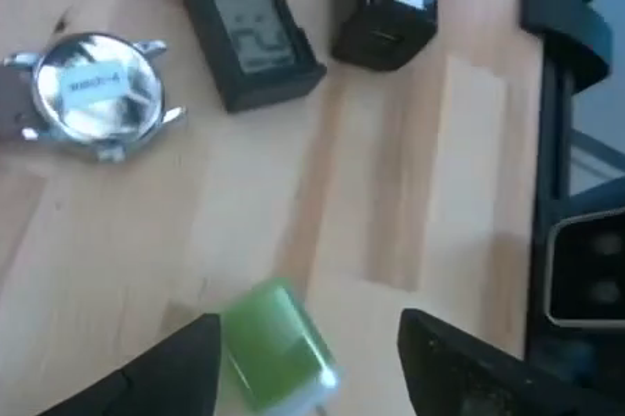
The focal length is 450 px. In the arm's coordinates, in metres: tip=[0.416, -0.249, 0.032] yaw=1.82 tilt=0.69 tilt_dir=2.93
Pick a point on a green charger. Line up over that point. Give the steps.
Green charger: at (275, 352)
Where the gripper would land: (306, 334)
Gap right in the picture: about -0.009 m
Gap up in the picture: about -0.005 m
Picture right, in the arm's axes = (cos(yaw), sin(yaw)) = (cos(1.82), sin(1.82)) = (-0.247, 0.969)
Picture up, in the arm's axes = (-sin(yaw), cos(yaw)) = (-0.969, -0.247)
Move = gap right * picture right + gap up * picture up = -0.009 * (-0.247, 0.969) + (-0.005) * (-0.969, -0.247) = (0.007, -0.007) m
Target = tip + move = (0.416, -0.249) + (0.007, -0.007) = (0.423, -0.256) m
Distance to move = sqrt(0.007^2 + (-0.007)^2) = 0.010 m
Lined up to begin with (within 0.02 m)? 0.010 < 0.02, so yes
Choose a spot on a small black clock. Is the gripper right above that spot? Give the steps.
Small black clock: at (259, 43)
Where the gripper would land: (306, 334)
Gap right in the picture: about -0.008 m
Gap up in the picture: about 0.097 m
Picture right, in the arm's axes = (cos(yaw), sin(yaw)) = (cos(1.82), sin(1.82)) = (-0.247, 0.969)
Picture up, in the arm's axes = (-sin(yaw), cos(yaw)) = (-0.969, -0.247)
Move = gap right * picture right + gap up * picture up = -0.008 * (-0.247, 0.969) + 0.097 * (-0.969, -0.247) = (-0.092, -0.032) m
Target = tip + move = (0.416, -0.249) + (-0.092, -0.032) = (0.324, -0.281) m
Distance to move = sqrt((-0.092)^2 + (-0.032)^2) = 0.097 m
Lined up (within 0.02 m)? 0.097 >= 0.02, so no
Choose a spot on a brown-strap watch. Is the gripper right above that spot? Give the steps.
Brown-strap watch: at (93, 89)
Where the gripper would land: (306, 334)
Gap right in the picture: about -0.059 m
Gap up in the picture: about 0.070 m
Picture right, in the arm's axes = (cos(yaw), sin(yaw)) = (cos(1.82), sin(1.82)) = (-0.247, 0.969)
Picture up, in the arm's axes = (-sin(yaw), cos(yaw)) = (-0.969, -0.247)
Move = gap right * picture right + gap up * picture up = -0.059 * (-0.247, 0.969) + 0.070 * (-0.969, -0.247) = (-0.053, -0.074) m
Target = tip + move = (0.416, -0.249) + (-0.053, -0.074) = (0.363, -0.323) m
Distance to move = sqrt((-0.053)^2 + (-0.074)^2) = 0.091 m
Lined up (within 0.02 m)? 0.091 >= 0.02, so no
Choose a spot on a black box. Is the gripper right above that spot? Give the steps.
Black box: at (383, 32)
Where the gripper would land: (306, 334)
Gap right in the picture: about 0.033 m
Gap up in the picture: about 0.104 m
Picture right, in the arm's axes = (cos(yaw), sin(yaw)) = (cos(1.82), sin(1.82)) = (-0.247, 0.969)
Picture up, in the arm's axes = (-sin(yaw), cos(yaw)) = (-0.969, -0.247)
Move = gap right * picture right + gap up * picture up = 0.033 * (-0.247, 0.969) + 0.104 * (-0.969, -0.247) = (-0.109, 0.006) m
Target = tip + move = (0.416, -0.249) + (-0.109, 0.006) = (0.307, -0.243) m
Distance to move = sqrt((-0.109)^2 + 0.006^2) = 0.109 m
Lined up (within 0.02 m)? 0.109 >= 0.02, so no
